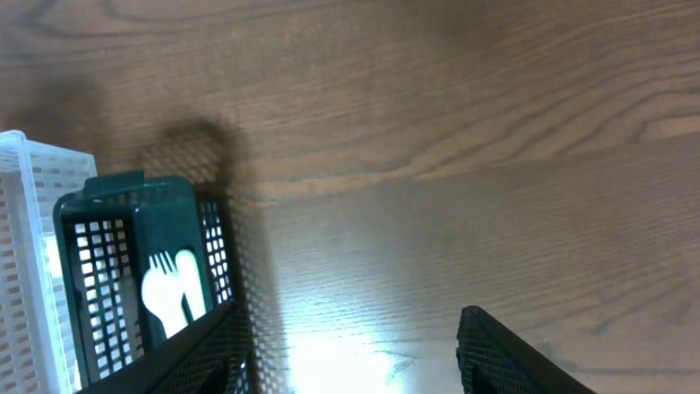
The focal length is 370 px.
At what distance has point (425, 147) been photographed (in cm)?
37.0

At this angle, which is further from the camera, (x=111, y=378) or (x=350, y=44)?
(x=350, y=44)

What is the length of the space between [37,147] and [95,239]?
93 millimetres

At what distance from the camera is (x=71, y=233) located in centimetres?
32.1

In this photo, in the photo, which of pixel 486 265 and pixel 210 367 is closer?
pixel 210 367

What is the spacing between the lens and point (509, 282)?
1.191ft

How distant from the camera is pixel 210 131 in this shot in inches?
15.40

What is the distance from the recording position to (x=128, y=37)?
1.310 ft

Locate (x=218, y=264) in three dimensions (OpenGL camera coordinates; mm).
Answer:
(-125, -64, -347)

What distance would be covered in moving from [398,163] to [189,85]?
0.238 m

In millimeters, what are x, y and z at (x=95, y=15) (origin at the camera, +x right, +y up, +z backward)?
(-281, 201, -402)

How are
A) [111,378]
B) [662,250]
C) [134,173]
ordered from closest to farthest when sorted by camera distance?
[111,378] < [134,173] < [662,250]

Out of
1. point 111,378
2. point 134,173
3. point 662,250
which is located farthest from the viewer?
point 662,250

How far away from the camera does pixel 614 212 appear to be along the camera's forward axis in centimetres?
35.3

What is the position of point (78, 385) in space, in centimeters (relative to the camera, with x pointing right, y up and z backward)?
(-23.1, -16.1, -31.0)

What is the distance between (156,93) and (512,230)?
399 millimetres

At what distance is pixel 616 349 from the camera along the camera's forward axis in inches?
13.93

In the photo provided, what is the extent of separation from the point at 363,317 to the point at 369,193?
0.421ft

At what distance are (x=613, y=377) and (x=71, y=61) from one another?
65.6cm

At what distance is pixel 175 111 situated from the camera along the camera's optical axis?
395 mm

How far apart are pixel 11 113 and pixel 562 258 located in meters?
0.613

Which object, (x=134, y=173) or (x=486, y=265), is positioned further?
(x=486, y=265)

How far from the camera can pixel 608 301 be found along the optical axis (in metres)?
0.354
